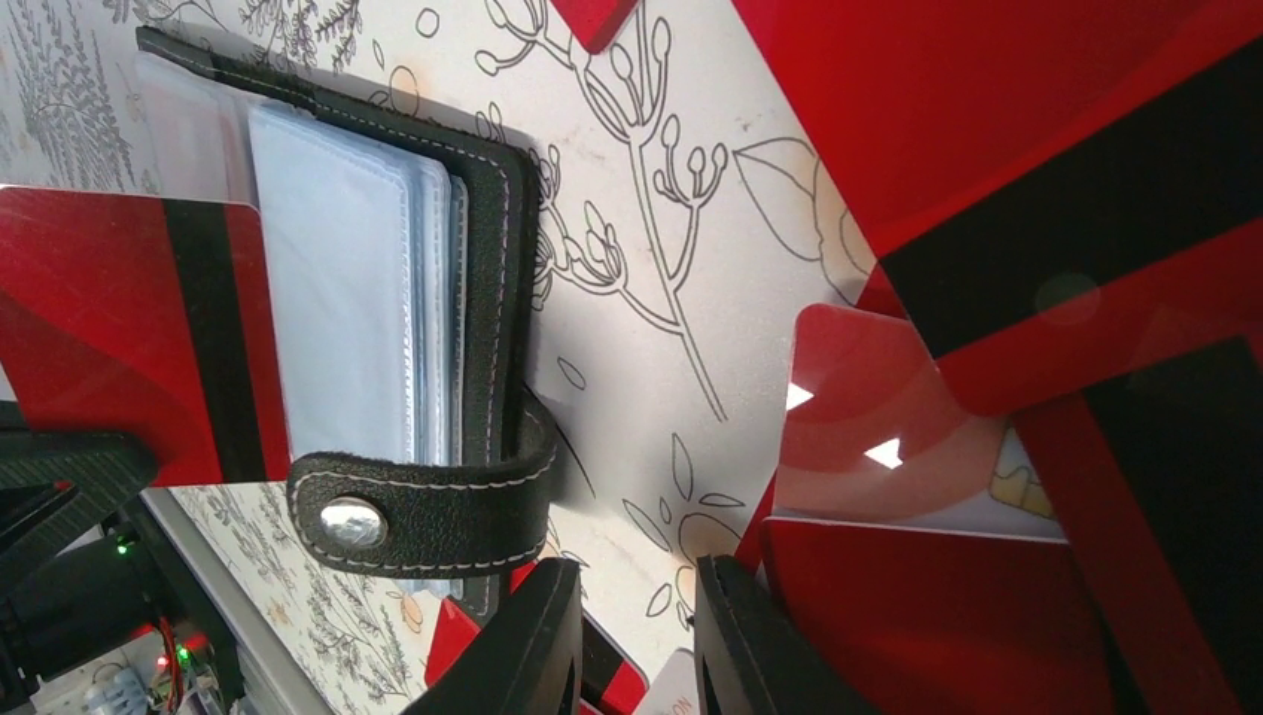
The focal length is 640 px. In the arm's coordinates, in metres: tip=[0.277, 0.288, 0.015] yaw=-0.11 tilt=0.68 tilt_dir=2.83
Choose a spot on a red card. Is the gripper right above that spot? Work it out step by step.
Red card: at (137, 346)
Where the gripper would land: (680, 564)
Offset right in the image ≈ -0.127 m
Offset up in the image ≈ 0.023 m
Image right, in the arm's axes = (cos(yaw), sin(yaw)) = (cos(-0.11), sin(-0.11)) = (0.994, -0.110)
Image up, in the arm's axes = (-sin(yaw), cos(yaw)) = (0.110, 0.994)
Move = offset right × image right + offset up × image up = -0.127 × (0.994, -0.110) + 0.023 × (0.110, 0.994) = (-0.124, 0.037) m
Goal = tip + move = (0.277, 0.288) + (-0.124, 0.037) = (0.153, 0.325) m
Distance to move = √((-0.124)² + 0.037²) = 0.129 m
Lined up (within 0.02 m)? 0.129 ≥ 0.02, so no
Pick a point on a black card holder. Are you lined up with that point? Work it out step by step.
Black card holder: at (462, 514)
Where the gripper would land: (680, 564)
Offset right in the image ≈ -0.022 m
Offset up in the image ≈ 0.013 m
Image right, in the arm's axes = (cos(yaw), sin(yaw)) = (cos(-0.11), sin(-0.11)) = (0.994, -0.110)
Image up, in the arm's axes = (-sin(yaw), cos(yaw)) = (0.110, 0.994)
Move = offset right × image right + offset up × image up = -0.022 × (0.994, -0.110) + 0.013 × (0.110, 0.994) = (-0.020, 0.015) m
Goal = tip + move = (0.277, 0.288) + (-0.020, 0.015) = (0.257, 0.303) m
Distance to move = √((-0.020)² + 0.015²) = 0.025 m
Lined up (within 0.02 m)? 0.025 ≥ 0.02, so no
